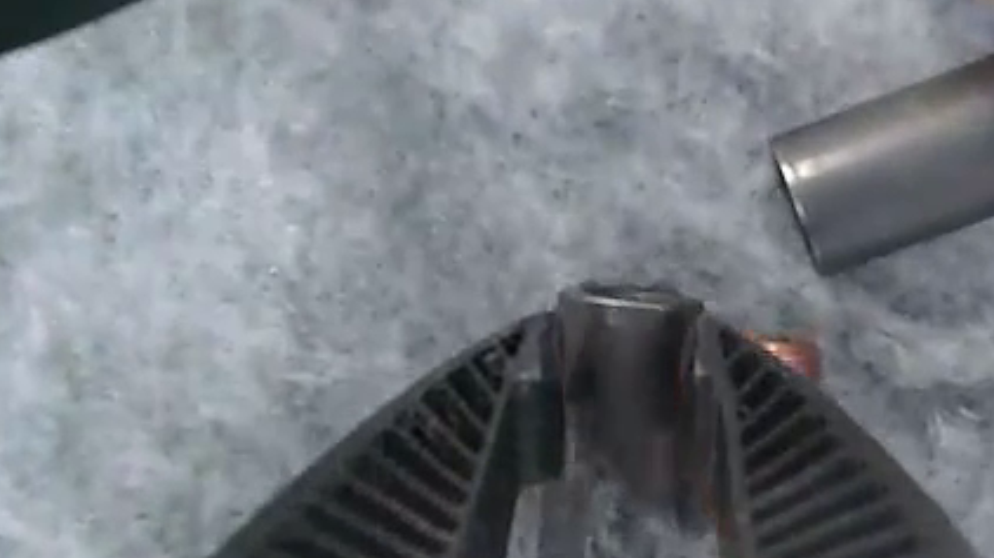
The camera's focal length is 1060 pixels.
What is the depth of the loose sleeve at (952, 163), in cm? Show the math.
Real size: about 1.8 cm
Edge pixels: (923, 84), (975, 223)
Size in pixels = sqrt((975 - 923)^2 + (223 - 84)^2) = 148 px
Distance = focal length * real size / size in pixels = 1060 * 1.8 / 148 = 12.9 cm
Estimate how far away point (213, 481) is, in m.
0.151
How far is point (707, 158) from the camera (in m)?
0.143
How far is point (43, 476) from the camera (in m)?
0.154
